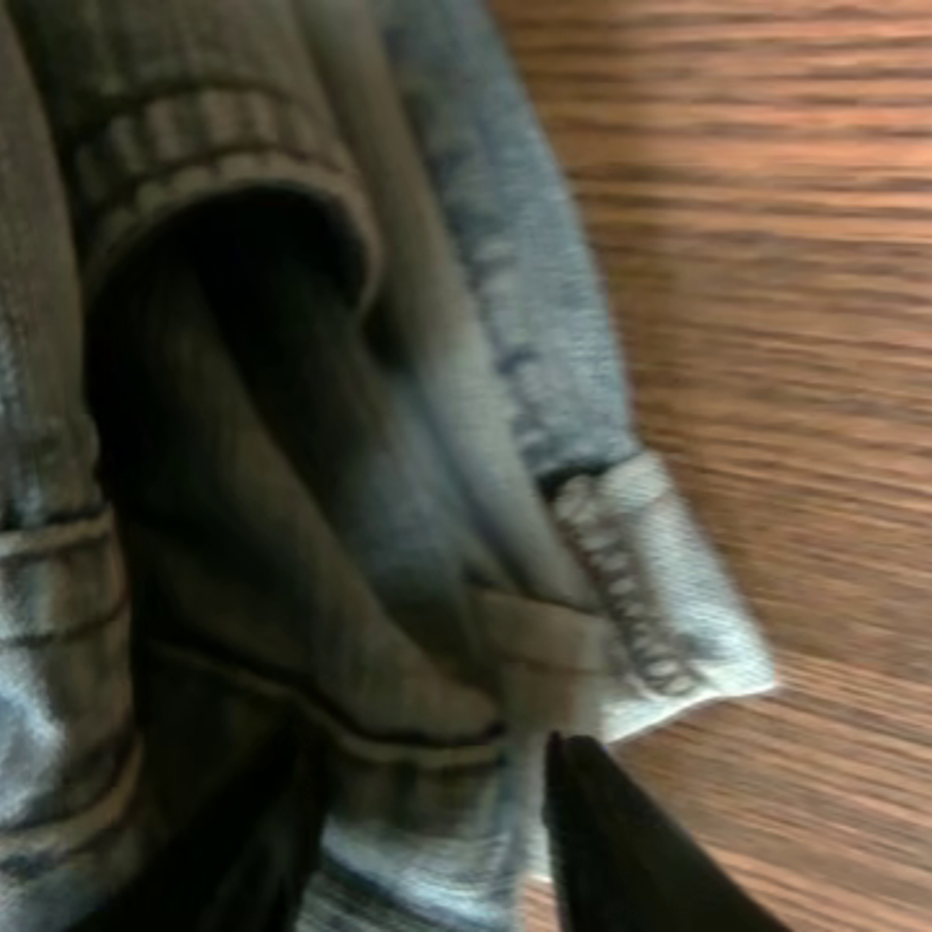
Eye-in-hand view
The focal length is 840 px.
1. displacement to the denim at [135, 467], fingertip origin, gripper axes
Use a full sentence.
Relative to the gripper's fingertips, the denim at [135, 467] is positioned 3.7 cm left, 2.7 cm up and 2.3 cm forward.
